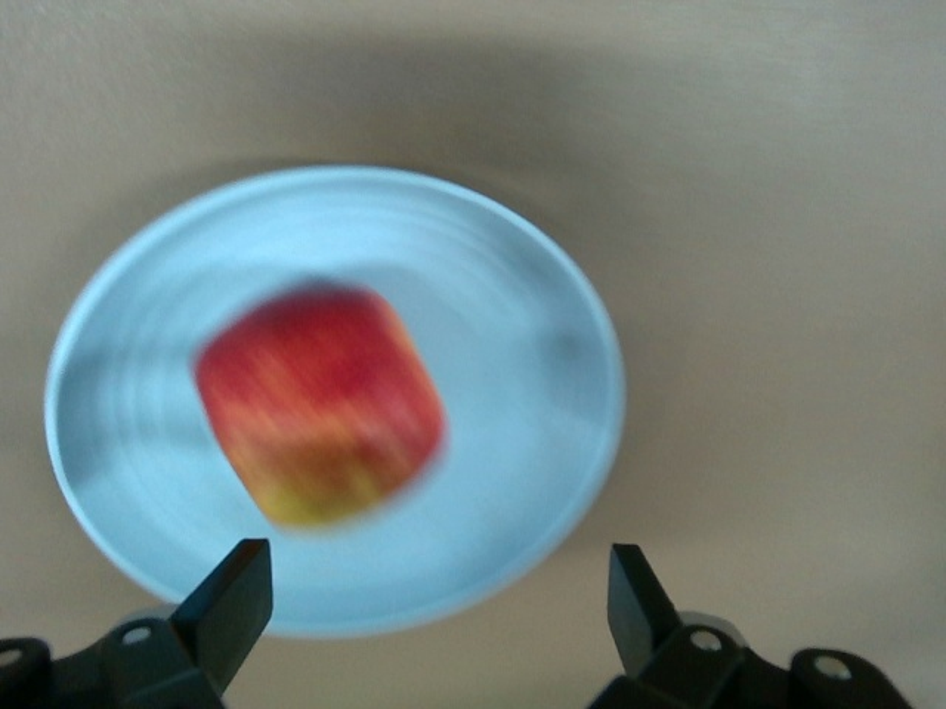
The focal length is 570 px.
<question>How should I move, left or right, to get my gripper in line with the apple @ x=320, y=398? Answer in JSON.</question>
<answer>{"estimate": "left"}</answer>
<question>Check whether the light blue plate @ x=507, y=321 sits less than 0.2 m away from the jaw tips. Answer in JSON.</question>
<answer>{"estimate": true}</answer>
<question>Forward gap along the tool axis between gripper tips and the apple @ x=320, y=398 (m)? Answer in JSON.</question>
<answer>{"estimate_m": 0.034}</answer>
